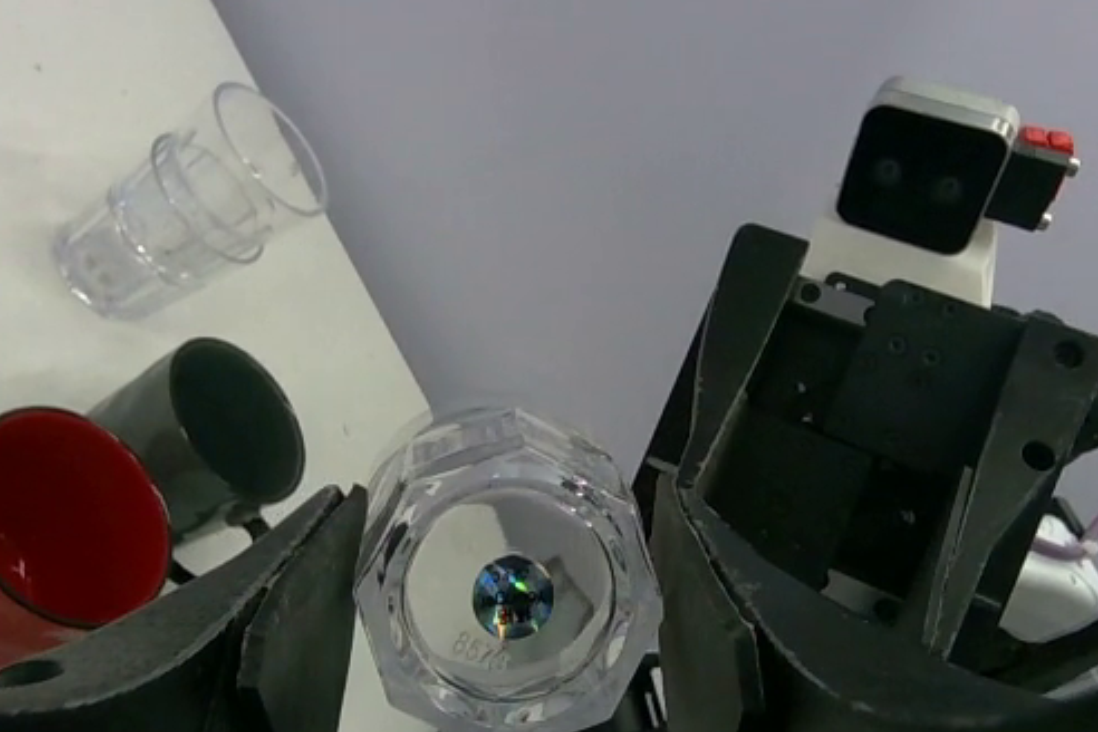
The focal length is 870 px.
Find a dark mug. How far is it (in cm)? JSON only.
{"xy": [208, 422], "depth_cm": 42.7}
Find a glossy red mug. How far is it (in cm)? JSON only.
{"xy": [30, 536], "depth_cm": 37.2}
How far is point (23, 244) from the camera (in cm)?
46.9
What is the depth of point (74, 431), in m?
0.343
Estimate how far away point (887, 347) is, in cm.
24.7
